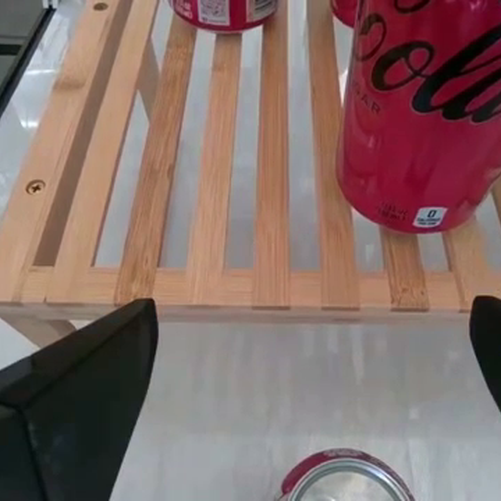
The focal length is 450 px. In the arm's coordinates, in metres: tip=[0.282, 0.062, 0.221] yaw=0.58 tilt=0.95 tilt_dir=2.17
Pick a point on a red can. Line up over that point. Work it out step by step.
Red can: at (345, 479)
Going straight down, the gripper lands at: (299, 467)
Offset right in the image: about 0.017 m
Offset up in the image: about -0.020 m
Image right, in the arm's axes = (cos(yaw), sin(yaw)) = (cos(0.58), sin(0.58)) = (0.836, 0.548)
Image up, in the arm's axes = (-sin(yaw), cos(yaw)) = (-0.548, 0.836)
Move = offset right * image right + offset up * image up = 0.017 * (0.836, 0.548) + (-0.020) * (-0.548, 0.836) = (0.025, -0.007) m
New position = tip + move = (0.282, 0.062) + (0.025, -0.007) = (0.307, 0.055) m
Distance to move = sqrt(0.025^2 + (-0.007)^2) = 0.026 m
Already lined up (within 0.02 m)? 0.026 >= 0.02, so no
